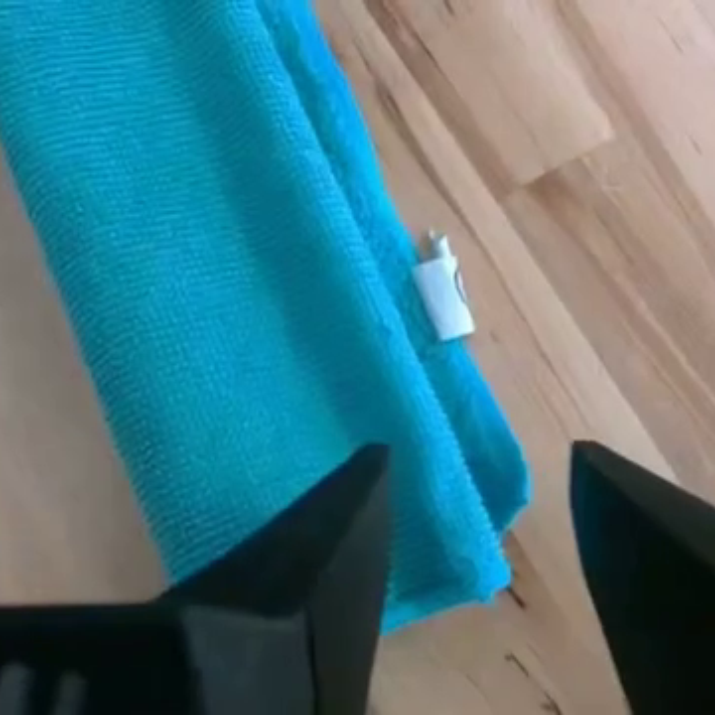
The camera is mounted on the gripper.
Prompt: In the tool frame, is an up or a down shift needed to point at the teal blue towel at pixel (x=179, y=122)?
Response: It's up.

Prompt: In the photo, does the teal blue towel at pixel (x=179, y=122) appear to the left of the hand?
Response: Yes.

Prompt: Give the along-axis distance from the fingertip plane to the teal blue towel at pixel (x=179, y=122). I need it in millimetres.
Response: Still 56 millimetres.

